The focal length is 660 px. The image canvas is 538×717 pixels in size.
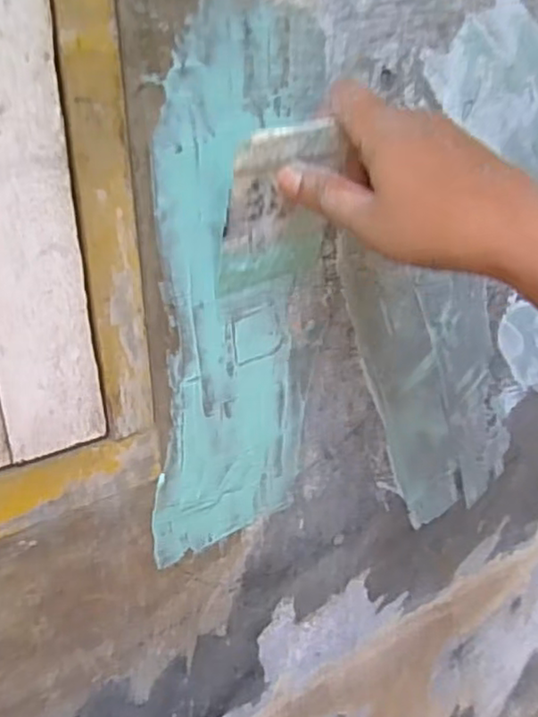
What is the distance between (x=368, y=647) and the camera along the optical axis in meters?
0.675

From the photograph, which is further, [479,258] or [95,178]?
[95,178]

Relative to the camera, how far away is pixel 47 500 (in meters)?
0.381

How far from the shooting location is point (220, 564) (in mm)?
493

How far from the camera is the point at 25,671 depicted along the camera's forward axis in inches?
16.46

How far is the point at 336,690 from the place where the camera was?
2.186ft

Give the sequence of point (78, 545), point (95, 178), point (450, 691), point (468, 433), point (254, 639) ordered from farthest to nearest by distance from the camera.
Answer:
point (450, 691) → point (468, 433) → point (254, 639) → point (78, 545) → point (95, 178)

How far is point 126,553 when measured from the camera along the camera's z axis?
435 mm

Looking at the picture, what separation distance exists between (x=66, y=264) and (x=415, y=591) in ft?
1.713

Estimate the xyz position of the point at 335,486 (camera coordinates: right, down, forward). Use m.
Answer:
(0.054, 0.106, 0.542)

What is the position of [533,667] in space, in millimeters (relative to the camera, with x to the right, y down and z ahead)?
(394, 464, 986)

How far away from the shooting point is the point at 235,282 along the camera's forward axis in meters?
0.406

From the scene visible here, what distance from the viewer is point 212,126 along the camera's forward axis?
1.201 ft

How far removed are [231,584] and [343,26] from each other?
1.292ft

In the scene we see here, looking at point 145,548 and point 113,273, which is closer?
point 113,273

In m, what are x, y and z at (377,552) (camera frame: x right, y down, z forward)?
(0.102, 0.184, 0.619)

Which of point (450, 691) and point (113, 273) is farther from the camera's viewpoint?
point (450, 691)

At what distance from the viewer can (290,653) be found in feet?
1.940

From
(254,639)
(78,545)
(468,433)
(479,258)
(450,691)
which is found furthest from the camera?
(450,691)

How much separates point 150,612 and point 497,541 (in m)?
0.450

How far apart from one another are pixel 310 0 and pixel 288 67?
36mm

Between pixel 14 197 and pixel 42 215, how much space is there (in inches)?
0.61

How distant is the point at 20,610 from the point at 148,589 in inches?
3.60
